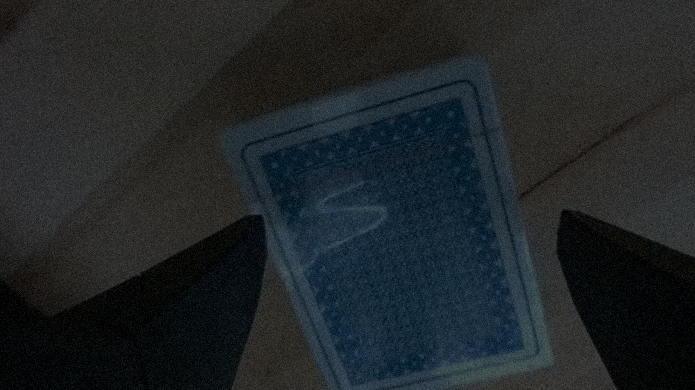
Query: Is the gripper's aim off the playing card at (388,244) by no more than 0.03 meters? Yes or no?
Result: yes
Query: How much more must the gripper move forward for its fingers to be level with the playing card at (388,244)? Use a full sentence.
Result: Measured along the approach axis, the fingertips are short of the playing card at (388,244) by 0.01 meters.
